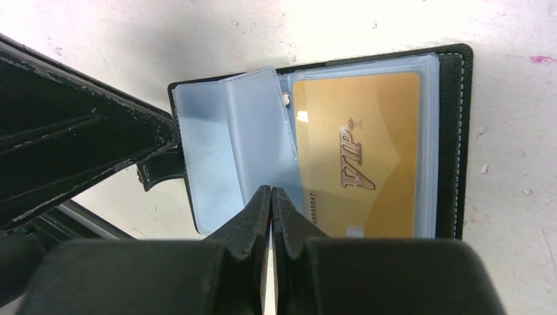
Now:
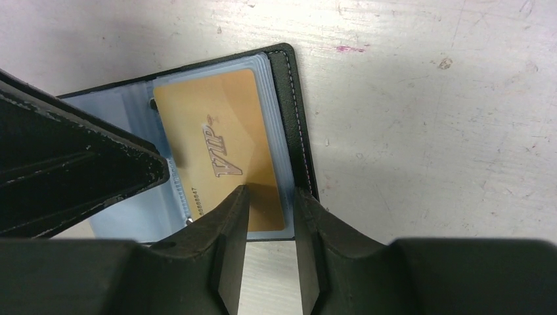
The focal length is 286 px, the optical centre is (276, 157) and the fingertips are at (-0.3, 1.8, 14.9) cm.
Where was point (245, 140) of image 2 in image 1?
[388, 152]
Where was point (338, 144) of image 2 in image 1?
[501, 173]
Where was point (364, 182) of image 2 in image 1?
[526, 224]
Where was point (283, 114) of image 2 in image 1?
[442, 130]
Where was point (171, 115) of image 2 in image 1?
[305, 113]
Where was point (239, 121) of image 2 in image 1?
[386, 130]
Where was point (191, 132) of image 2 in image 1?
[325, 134]
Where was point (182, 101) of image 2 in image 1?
[323, 99]
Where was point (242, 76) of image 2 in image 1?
[404, 79]
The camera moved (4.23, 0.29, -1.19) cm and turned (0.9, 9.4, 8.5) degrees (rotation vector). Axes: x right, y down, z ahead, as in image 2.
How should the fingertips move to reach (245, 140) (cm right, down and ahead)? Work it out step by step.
Match in image 1: (388, 152)
Lens distortion: small
Without the rotation = (388, 152) rotated by (-0.9, -9.4, -8.5) degrees = (335, 144)
Disparity in x = 335 - 245 = 90 px
Pixels from centre = 335 - 276 = 59 px
Depth = (focal length * move right - pixels from centre * move ahead) / disparity = (286 * 4.23 - 59 * (-1.19)) / 90 = (1209.78 - (-70.21)) / 90 = 1279.99 / 90 = 14.2 cm
Right of the camera = (x - centre x) * depth / focal length = (245 - 276) * 14.2 / 286 = -1.5 cm
Down from the camera = (y - centre y) * depth / focal length = (140 - 157) * 14.2 / 286 = -0.8 cm
Offset = (right, down, depth) - fingertips = (-1.5, -0.8, 14.2) - (-0.3, 1.8, 14.9) = (-1.2, -2.6, -0.7) cm
Between the fingers? no
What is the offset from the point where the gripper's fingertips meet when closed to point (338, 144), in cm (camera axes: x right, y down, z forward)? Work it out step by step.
Match in image 1: (501, 173)
Lens distortion: small
Without the rotation = (501, 173) rotated by (-0.9, -9.4, -8.5) degrees = (434, 149)
Disparity in x = 434 - 338 = 96 px
Pixels from centre = 434 - 276 = 158 px
Depth = (focal length * move right - pixels from centre * move ahead) / disparity = (286 * 4.23 - 158 * (-1.19)) / 96 = (1209.78 - (-188.02)) / 96 = 1397.8 / 96 = 14.6 cm
Right of the camera = (x - centre x) * depth / focal length = (338 - 276) * 14.6 / 286 = 3.2 cm
Down from the camera = (y - centre y) * depth / focal length = (144 - 157) * 14.6 / 286 = -0.7 cm
Offset = (right, down, depth) - fingertips = (3.2, -0.7, 14.6) - (-0.3, 1.8, 14.9) = (3.5, -2.5, -0.3) cm
Between the fingers? no
